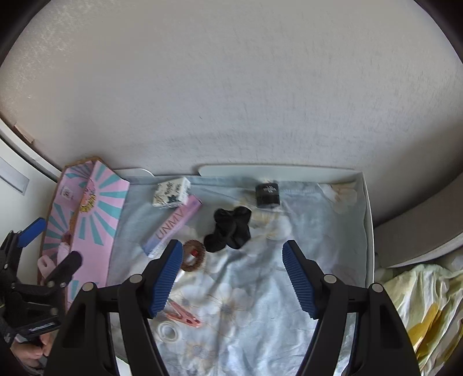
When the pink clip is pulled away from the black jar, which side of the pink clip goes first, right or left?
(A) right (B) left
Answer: B
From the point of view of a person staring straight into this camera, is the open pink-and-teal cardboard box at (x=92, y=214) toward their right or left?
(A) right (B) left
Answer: A
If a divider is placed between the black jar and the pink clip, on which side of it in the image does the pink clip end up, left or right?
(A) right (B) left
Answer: B
